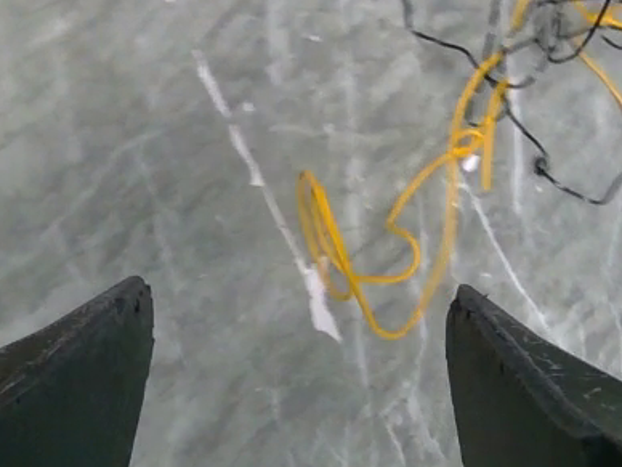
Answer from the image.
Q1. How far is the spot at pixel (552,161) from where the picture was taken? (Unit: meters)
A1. 0.299 m.

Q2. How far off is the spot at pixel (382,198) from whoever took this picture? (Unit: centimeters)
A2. 26.2 cm.

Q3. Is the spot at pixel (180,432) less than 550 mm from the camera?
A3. Yes.

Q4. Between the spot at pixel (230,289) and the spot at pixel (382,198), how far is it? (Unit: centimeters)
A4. 6.8 cm.

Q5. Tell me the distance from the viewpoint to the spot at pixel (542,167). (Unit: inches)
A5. 11.7 in.

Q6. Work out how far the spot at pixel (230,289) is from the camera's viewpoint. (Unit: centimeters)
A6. 23.8 cm.

